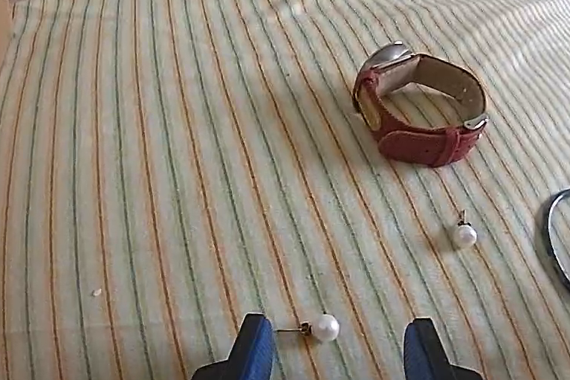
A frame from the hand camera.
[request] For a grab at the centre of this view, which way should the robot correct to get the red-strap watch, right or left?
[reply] right
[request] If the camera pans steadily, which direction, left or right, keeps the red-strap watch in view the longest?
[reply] right
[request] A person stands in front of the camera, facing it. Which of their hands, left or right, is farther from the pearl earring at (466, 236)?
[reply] right
